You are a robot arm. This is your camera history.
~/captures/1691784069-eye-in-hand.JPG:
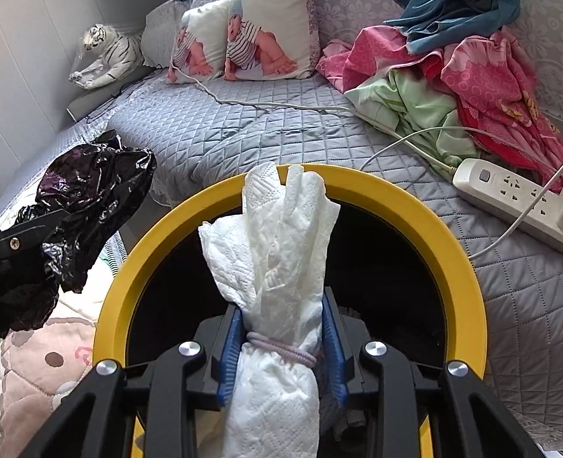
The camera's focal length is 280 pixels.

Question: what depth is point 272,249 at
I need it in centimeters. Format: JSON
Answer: {"estimate_cm": 10.5}

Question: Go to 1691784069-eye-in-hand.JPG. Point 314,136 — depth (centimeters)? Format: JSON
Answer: {"estimate_cm": 45.0}

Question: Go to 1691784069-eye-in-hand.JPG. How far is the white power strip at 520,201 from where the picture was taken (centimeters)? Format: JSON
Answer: {"estimate_cm": 23.3}

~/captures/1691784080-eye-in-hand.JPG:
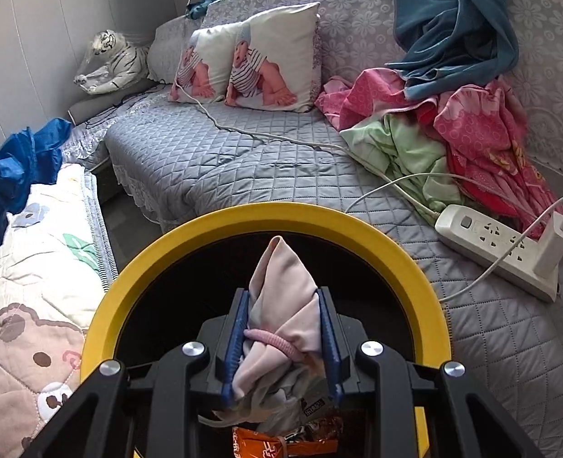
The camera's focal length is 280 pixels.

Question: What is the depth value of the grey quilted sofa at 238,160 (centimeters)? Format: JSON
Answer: {"estimate_cm": 55.5}

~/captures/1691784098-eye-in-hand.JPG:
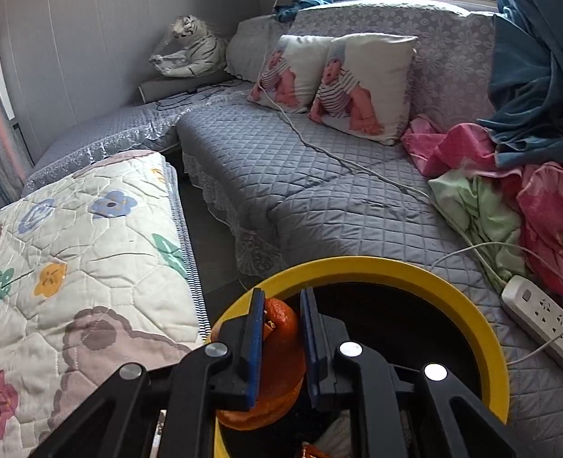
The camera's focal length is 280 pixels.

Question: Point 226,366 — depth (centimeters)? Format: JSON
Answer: {"estimate_cm": 7.6}

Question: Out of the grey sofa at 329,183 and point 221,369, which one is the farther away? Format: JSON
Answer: {"estimate": "grey sofa at 329,183"}

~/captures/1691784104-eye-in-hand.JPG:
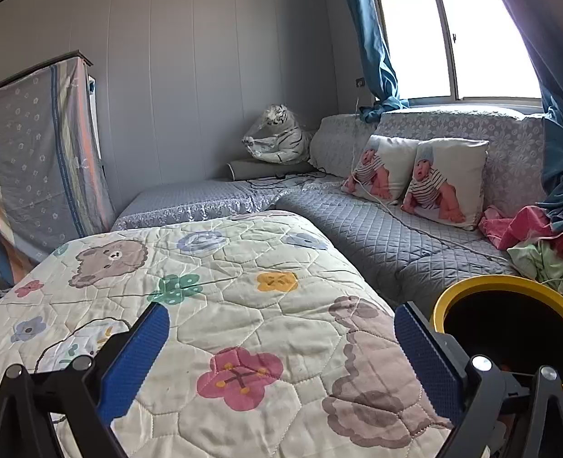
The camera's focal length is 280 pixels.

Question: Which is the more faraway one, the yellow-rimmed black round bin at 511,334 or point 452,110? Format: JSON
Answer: {"estimate": "point 452,110"}

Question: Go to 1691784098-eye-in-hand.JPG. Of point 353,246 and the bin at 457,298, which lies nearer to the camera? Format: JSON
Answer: {"estimate": "bin at 457,298"}

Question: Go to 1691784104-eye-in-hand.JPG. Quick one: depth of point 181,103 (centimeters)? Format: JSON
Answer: {"estimate_cm": 211.4}

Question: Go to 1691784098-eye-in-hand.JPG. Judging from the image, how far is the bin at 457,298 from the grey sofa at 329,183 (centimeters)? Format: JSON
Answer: {"estimate_cm": 41.1}

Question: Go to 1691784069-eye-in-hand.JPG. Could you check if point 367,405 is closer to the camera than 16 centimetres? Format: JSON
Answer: {"estimate": true}

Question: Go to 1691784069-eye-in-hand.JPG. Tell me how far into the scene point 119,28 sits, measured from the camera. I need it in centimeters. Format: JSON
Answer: {"estimate_cm": 144.5}

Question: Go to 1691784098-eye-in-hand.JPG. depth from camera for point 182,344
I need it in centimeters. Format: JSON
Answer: {"estimate_cm": 25.4}

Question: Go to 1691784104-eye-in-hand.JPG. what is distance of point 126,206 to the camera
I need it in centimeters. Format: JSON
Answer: {"estimate_cm": 218.8}

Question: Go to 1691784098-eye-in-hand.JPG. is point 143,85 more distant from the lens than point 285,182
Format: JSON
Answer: {"estimate": true}

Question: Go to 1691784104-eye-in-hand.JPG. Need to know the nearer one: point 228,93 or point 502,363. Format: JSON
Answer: {"estimate": "point 502,363"}

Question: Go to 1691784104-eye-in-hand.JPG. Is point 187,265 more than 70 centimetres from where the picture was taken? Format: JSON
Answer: {"estimate": false}

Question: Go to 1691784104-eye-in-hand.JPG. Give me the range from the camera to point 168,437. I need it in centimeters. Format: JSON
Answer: {"estimate_cm": 16.7}

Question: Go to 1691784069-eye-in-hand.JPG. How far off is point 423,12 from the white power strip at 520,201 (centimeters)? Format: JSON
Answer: {"estimate_cm": 43.1}

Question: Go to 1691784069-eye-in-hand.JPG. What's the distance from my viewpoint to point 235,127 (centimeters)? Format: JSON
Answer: {"estimate_cm": 56.6}

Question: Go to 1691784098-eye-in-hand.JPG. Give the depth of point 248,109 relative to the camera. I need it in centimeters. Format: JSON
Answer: {"estimate_cm": 113.8}

